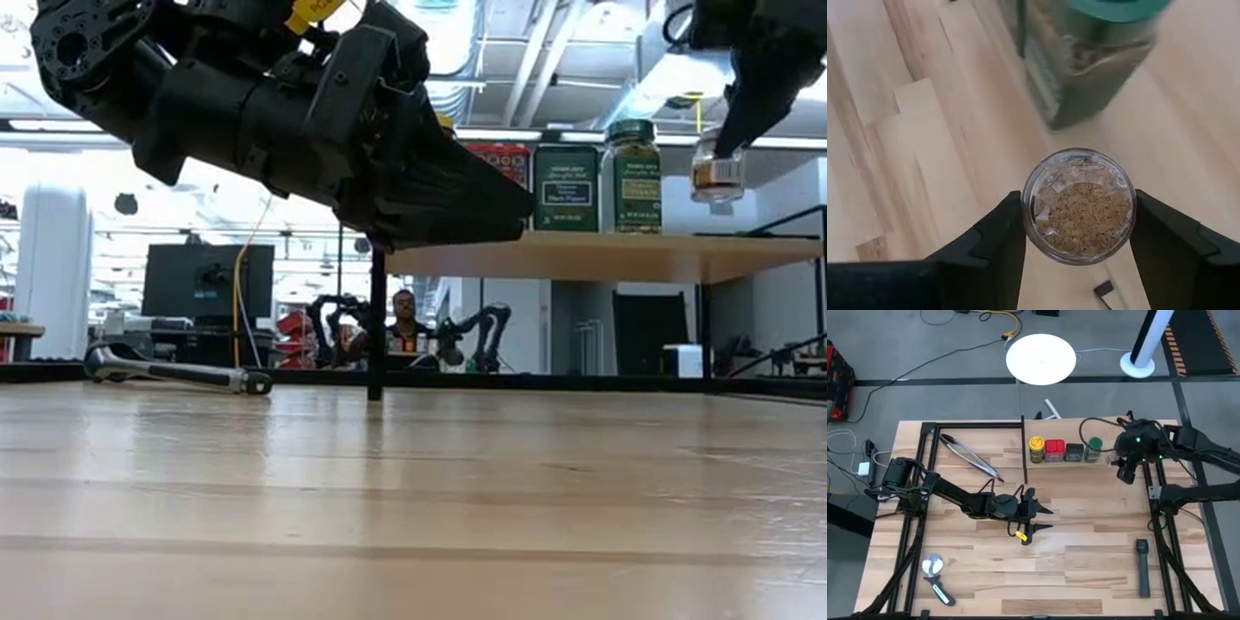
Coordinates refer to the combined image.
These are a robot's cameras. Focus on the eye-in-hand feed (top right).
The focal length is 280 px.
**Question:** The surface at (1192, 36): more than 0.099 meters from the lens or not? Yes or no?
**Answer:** yes

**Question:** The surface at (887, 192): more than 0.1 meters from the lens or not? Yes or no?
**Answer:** yes

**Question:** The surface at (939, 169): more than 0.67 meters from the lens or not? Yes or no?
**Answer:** no

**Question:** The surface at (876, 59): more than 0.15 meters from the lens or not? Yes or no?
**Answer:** yes

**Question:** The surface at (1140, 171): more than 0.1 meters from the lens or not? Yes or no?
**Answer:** yes

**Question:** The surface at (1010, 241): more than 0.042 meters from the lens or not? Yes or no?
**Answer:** yes

